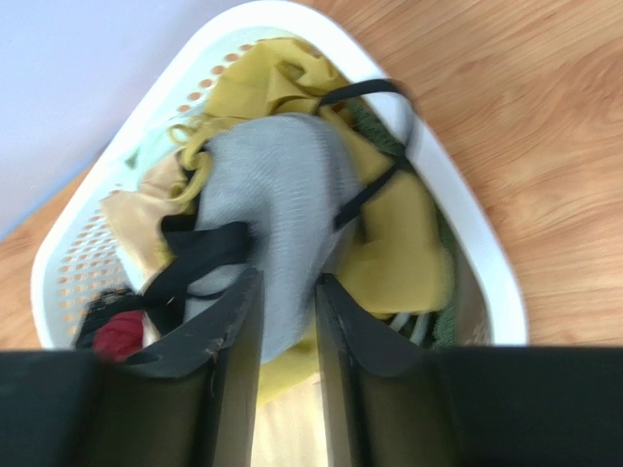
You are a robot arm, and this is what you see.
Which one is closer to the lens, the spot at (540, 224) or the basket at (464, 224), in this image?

The basket at (464, 224)

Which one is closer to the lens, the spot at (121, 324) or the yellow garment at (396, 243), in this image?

The yellow garment at (396, 243)

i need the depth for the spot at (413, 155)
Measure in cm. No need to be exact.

17 cm

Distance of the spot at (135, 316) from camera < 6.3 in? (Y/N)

N

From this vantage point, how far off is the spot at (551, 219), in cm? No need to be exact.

23 cm

